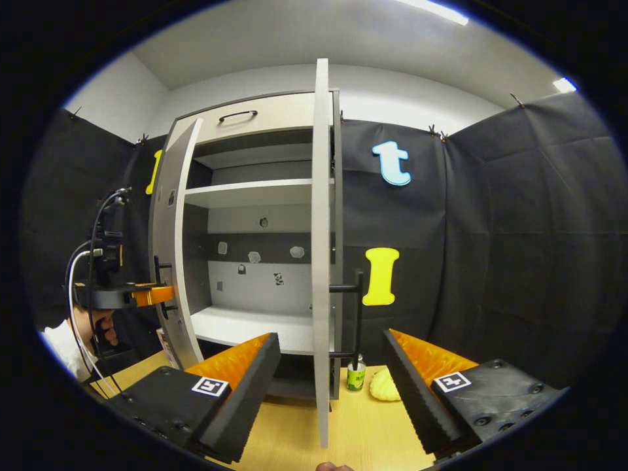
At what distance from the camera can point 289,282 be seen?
724 mm

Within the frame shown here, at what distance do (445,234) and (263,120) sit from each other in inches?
35.55

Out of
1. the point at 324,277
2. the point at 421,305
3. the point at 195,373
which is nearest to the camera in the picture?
the point at 195,373

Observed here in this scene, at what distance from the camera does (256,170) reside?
709 mm

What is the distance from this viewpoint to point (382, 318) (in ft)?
2.745

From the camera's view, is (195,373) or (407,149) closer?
(195,373)

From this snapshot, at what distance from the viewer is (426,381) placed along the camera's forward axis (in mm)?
64

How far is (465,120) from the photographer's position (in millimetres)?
903

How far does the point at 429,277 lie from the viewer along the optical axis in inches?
32.73

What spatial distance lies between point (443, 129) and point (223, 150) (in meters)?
1.160

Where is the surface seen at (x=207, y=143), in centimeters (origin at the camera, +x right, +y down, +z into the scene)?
(-28.6, -27.7, 45.7)

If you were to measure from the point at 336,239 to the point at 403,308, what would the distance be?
664mm

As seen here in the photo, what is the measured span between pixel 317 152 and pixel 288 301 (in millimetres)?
656

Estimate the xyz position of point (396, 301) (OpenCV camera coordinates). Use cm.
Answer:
(36.2, 33.4, 83.8)

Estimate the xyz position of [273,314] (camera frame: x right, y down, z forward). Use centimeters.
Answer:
(-15.0, 31.8, 69.5)

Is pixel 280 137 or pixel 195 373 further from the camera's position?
pixel 280 137

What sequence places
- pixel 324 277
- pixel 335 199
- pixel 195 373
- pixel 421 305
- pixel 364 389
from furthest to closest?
1. pixel 421 305
2. pixel 364 389
3. pixel 335 199
4. pixel 324 277
5. pixel 195 373

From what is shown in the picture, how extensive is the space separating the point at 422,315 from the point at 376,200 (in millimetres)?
644

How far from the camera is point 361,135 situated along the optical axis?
902mm

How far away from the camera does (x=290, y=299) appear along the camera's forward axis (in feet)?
2.370

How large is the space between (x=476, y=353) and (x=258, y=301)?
3.035 ft

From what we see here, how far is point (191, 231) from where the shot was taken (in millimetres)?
637

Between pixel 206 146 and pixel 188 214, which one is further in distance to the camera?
pixel 188 214
